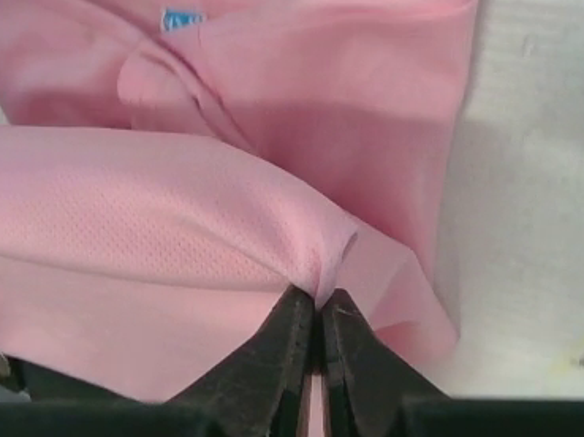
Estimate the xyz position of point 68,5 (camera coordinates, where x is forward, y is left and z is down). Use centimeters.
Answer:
(25.4, 8.9, -8.5)

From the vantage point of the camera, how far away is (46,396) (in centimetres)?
45.3

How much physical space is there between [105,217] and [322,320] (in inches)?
3.13

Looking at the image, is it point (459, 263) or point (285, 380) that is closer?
point (285, 380)

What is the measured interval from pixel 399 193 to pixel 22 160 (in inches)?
4.73

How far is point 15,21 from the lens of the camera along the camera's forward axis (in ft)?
0.890

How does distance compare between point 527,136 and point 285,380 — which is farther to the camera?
point 527,136

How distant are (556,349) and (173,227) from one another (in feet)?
0.473

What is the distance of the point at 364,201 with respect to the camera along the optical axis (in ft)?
0.736

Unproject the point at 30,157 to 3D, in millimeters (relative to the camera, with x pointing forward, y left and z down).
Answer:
(188, 77, -18)

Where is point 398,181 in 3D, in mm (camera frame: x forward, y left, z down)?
(214, -37, -13)

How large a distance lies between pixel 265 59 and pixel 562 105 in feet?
0.328

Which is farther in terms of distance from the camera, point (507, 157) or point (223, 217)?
point (507, 157)

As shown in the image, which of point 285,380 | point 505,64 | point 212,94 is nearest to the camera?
point 285,380

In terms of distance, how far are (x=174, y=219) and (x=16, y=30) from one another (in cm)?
15.8

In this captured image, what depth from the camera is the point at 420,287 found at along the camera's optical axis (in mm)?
205

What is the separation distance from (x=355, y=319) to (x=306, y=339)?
1.3cm

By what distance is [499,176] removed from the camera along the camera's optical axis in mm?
201

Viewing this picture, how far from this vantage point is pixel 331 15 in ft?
0.649

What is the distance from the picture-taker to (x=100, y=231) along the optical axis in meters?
0.174

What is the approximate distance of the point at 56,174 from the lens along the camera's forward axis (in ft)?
0.599

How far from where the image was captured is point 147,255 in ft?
0.561

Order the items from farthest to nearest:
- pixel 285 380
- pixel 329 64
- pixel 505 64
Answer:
pixel 329 64, pixel 505 64, pixel 285 380
